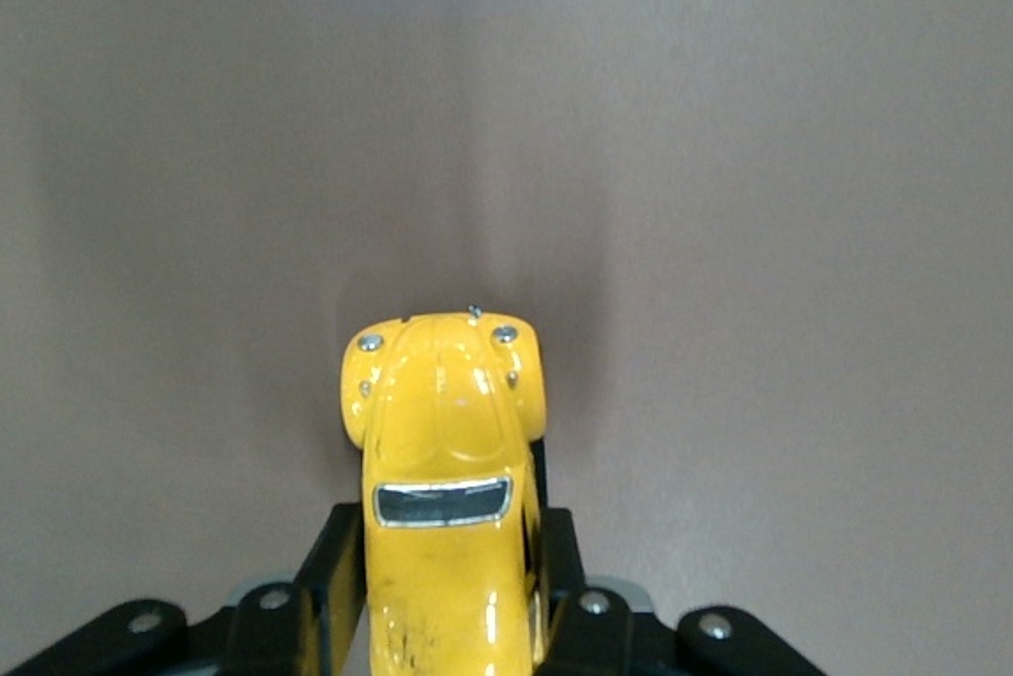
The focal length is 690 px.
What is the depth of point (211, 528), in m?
0.176
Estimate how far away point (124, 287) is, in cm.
17.0
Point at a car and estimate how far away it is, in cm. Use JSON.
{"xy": [444, 507], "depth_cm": 13.8}
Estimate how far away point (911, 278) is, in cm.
16.9
